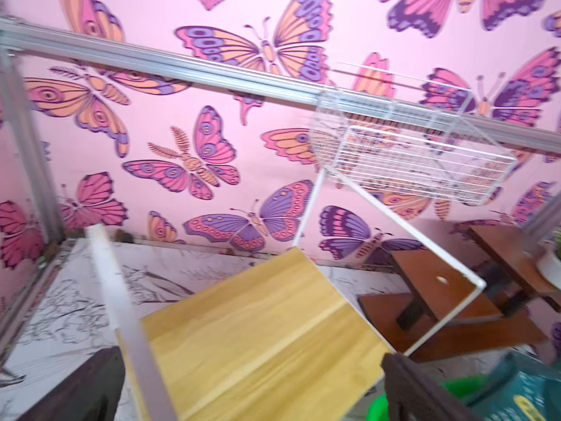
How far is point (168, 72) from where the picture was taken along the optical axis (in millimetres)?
410

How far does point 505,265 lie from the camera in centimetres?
53.8

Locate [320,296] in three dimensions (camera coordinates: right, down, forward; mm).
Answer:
(53, 115, 398)

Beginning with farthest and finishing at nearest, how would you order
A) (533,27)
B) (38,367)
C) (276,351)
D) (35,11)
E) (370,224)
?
(370,224)
(533,27)
(38,367)
(35,11)
(276,351)

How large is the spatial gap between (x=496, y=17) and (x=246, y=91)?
0.419 metres

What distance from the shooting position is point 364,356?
0.351 m

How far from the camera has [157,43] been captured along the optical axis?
406 millimetres

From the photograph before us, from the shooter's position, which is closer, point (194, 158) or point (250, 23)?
point (250, 23)

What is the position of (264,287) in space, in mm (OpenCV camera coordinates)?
(-25, 102, 384)

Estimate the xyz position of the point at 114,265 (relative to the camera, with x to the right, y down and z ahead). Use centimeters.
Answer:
(-11.7, 3.6, 18.0)

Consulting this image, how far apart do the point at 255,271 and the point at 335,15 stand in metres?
0.388

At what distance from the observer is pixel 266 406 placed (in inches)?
11.07

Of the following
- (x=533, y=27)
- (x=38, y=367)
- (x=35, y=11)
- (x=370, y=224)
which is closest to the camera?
(x=35, y=11)

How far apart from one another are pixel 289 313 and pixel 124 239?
1.639 ft

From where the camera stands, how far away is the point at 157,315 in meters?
0.312

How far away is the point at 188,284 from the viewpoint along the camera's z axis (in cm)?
58.8

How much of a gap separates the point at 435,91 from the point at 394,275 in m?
0.451

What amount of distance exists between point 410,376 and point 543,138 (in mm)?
712

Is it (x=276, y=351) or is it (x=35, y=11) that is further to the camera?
(x=35, y=11)

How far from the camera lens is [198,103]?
482mm

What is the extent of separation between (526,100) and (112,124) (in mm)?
791

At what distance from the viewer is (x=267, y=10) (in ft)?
1.363

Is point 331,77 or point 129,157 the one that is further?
point 129,157
